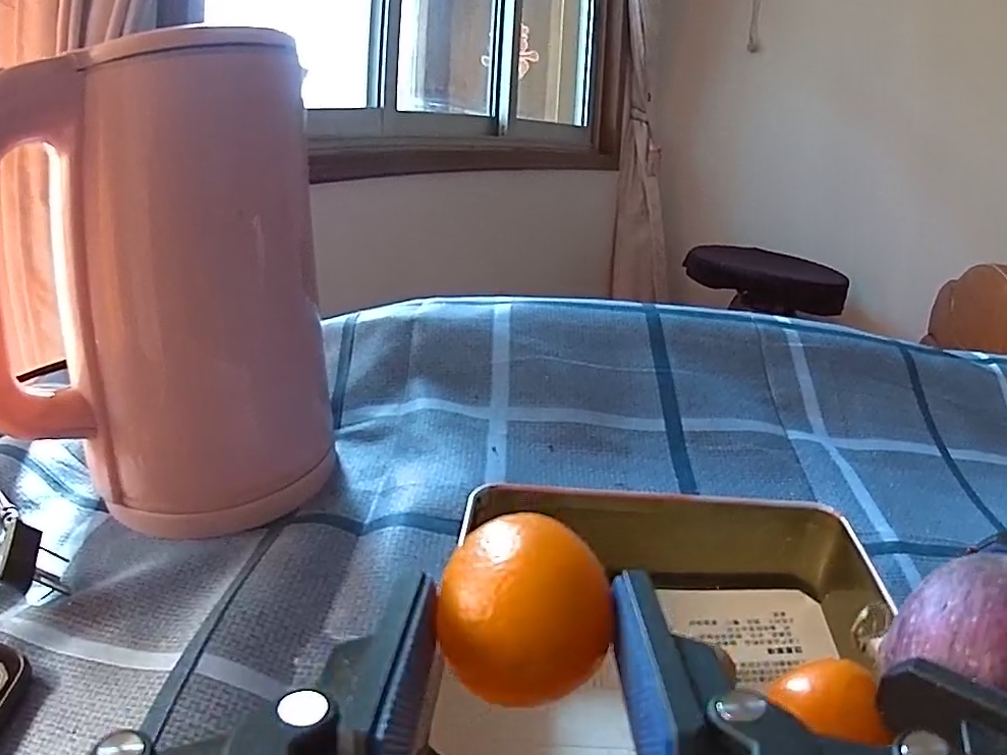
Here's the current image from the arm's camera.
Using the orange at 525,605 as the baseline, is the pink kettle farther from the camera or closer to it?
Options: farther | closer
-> farther
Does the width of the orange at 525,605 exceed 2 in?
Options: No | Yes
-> No
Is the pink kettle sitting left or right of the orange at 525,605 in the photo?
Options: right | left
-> left
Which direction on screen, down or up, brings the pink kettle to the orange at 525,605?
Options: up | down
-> down
